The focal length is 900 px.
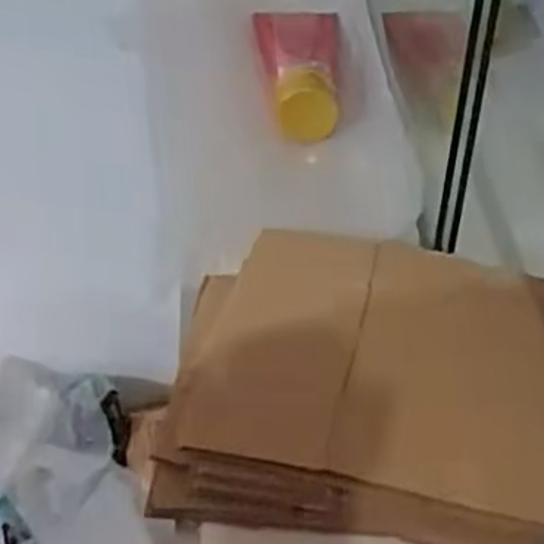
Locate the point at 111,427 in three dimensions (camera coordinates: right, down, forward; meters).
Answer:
(-0.246, 0.236, 1.433)

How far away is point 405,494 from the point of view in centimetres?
44.0

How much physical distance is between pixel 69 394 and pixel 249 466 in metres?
1.03

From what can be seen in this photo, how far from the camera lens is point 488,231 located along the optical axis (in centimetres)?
68.5

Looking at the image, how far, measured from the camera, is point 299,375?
0.48 metres

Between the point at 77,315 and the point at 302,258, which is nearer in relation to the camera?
the point at 302,258

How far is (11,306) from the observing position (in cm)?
174.7

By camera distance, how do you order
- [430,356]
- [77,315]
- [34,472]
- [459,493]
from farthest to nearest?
[77,315] → [34,472] → [430,356] → [459,493]

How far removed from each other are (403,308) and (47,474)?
1001 millimetres

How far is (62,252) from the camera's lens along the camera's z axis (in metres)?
1.63

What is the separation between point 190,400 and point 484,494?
16.3cm

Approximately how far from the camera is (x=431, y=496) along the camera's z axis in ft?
1.44

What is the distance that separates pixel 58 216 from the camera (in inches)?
61.77

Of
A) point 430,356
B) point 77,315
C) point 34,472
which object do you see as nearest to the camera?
point 430,356

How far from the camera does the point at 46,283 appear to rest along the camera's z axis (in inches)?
66.34

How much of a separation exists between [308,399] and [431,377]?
2.69 inches

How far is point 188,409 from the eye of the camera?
0.49 metres

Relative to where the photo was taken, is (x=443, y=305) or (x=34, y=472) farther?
(x=34, y=472)

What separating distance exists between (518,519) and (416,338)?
112 mm

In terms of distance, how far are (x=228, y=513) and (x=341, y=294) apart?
0.452ft

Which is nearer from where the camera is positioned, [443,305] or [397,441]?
[397,441]

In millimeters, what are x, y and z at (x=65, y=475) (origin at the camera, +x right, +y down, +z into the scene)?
(-305, 301, 1399)

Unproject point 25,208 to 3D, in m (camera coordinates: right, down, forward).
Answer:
(-0.424, -0.112, 1.587)
